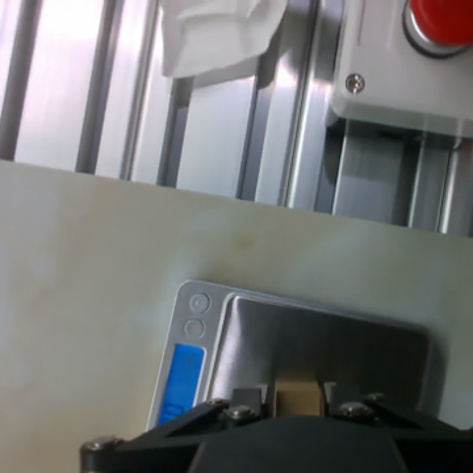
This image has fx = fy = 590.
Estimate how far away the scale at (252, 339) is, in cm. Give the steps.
Real span ≈ 12.6 cm
Edges: (163, 355), (431, 341)
Apparent span = √((431 - 163)² + (355 - 341)²) = 268 px
Depth = focal length · real span / apparent span = 590 · 12.6 / 268 = 27.7 cm
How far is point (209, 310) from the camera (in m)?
0.279
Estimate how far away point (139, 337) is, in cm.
28.8
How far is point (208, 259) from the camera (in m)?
0.290
